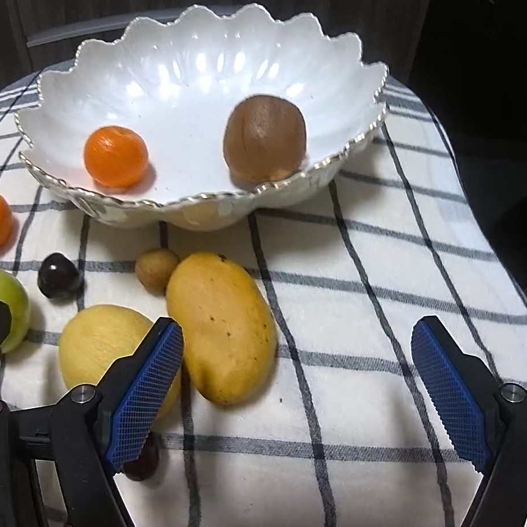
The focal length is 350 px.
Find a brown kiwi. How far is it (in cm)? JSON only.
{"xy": [264, 143], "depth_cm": 21.2}
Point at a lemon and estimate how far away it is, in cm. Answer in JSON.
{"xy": [103, 344], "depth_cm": 12.0}
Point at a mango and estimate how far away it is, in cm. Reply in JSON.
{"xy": [223, 324], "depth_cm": 15.4}
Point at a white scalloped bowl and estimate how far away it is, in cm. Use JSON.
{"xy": [200, 72], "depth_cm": 33.1}
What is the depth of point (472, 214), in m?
0.26
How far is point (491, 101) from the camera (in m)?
0.52
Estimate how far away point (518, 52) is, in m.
0.42
